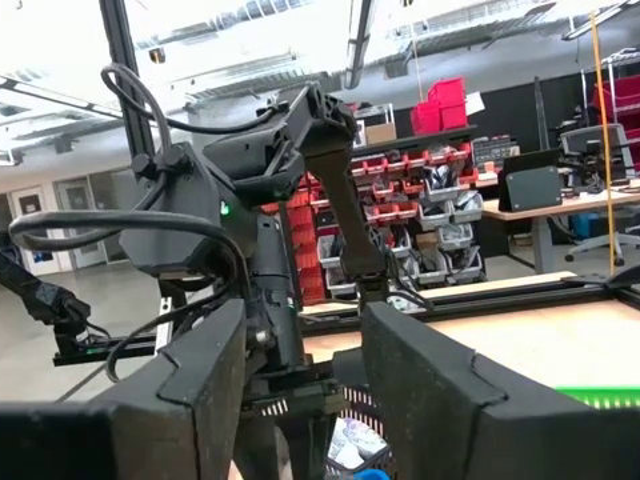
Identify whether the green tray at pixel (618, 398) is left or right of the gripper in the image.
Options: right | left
right
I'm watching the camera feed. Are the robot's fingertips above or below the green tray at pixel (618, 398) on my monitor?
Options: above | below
above
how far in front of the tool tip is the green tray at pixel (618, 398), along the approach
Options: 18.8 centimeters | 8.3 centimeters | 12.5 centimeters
18.8 centimeters
